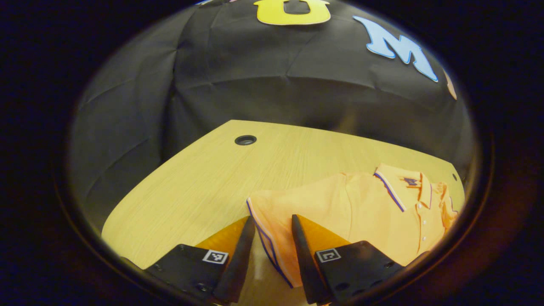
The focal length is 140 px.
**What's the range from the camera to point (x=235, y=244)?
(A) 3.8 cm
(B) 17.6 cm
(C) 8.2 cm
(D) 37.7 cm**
C

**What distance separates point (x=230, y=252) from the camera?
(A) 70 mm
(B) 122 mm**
A

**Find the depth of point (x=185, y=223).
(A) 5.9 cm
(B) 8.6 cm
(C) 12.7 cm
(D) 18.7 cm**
C

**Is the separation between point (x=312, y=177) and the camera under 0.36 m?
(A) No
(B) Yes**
B

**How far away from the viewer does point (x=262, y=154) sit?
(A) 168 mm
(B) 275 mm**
B

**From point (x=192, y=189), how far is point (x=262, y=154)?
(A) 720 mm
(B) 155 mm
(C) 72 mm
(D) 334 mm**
B

